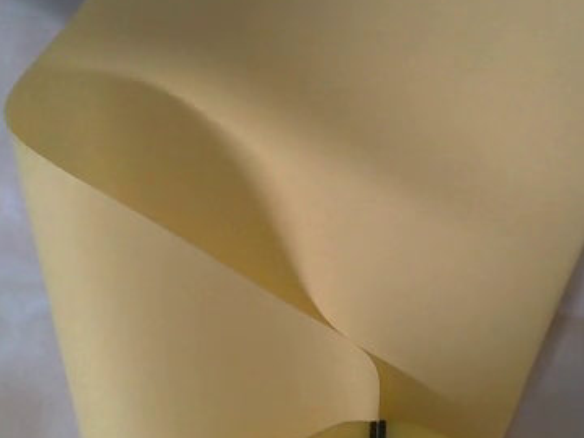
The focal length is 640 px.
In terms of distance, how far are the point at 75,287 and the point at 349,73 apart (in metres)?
0.06

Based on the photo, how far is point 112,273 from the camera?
118 mm

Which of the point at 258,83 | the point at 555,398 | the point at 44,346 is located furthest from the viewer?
the point at 44,346

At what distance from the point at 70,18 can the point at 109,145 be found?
0.099 ft

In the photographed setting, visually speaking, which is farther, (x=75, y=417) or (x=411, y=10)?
(x=75, y=417)

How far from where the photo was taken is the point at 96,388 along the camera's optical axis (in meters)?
0.12

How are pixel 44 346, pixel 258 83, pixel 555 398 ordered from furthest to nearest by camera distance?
pixel 44 346
pixel 258 83
pixel 555 398

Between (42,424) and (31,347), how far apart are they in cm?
1.4

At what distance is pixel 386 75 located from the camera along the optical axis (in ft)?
0.32

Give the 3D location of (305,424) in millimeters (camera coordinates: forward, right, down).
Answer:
(100, 2, 32)

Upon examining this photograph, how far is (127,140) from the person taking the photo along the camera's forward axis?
0.12 meters

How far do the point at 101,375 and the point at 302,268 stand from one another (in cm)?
4.3

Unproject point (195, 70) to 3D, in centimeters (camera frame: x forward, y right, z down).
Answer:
(11.2, -1.6, -2.5)

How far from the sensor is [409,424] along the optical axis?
0.288 ft

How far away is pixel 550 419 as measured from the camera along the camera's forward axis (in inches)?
3.35

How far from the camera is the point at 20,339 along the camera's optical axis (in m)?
0.13

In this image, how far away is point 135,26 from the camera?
119mm

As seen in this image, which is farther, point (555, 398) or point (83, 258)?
point (83, 258)

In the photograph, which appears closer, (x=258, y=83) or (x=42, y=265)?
(x=258, y=83)

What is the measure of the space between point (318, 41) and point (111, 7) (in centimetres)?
4.5

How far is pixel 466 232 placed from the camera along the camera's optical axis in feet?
0.30

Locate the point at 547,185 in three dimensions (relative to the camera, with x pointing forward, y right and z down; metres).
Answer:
(0.086, 0.036, -0.005)

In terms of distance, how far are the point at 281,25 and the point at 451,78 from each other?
0.099ft
